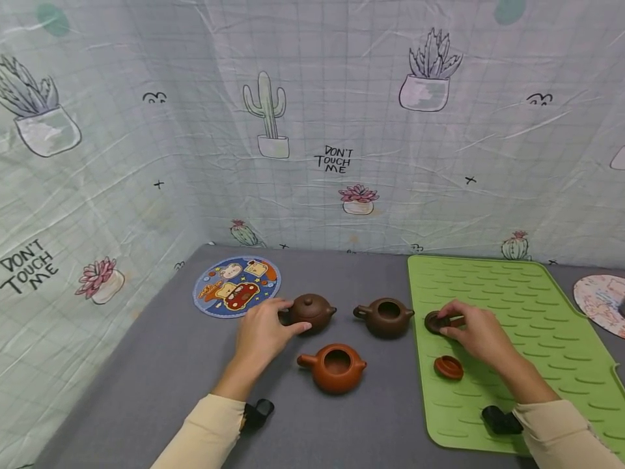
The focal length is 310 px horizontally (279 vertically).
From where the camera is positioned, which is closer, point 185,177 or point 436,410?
point 436,410

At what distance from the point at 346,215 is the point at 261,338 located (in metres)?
0.349

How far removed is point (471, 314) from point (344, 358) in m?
0.222

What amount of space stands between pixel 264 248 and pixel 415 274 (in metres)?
0.382

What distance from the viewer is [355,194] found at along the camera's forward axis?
0.637 meters

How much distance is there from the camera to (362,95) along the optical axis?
49.5cm

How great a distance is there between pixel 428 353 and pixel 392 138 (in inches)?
16.37

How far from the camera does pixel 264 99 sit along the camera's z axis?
530 mm

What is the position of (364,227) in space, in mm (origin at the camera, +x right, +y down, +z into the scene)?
(120, -19, 693)

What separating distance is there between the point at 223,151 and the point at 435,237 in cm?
49.2

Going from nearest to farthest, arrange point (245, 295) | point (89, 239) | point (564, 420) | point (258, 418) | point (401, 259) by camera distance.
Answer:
1. point (564, 420)
2. point (258, 418)
3. point (89, 239)
4. point (245, 295)
5. point (401, 259)

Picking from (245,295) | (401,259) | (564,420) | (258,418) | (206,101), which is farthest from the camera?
(401,259)

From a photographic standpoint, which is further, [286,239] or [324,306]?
[286,239]

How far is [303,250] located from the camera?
0.776m

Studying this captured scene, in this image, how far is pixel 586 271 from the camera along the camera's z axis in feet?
2.093

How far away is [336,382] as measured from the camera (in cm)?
45.3

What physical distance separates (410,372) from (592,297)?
16.85 inches

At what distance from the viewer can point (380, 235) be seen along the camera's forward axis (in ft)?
2.312

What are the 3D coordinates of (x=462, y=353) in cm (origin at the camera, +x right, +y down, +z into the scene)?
(25.4, 22.4, 49.9)

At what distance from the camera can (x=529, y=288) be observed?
1.972 ft

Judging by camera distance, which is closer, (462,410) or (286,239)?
(462,410)

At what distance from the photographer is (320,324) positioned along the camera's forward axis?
1.802 ft

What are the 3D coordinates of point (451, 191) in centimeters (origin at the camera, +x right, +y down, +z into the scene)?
(27.9, -9.6, 59.4)
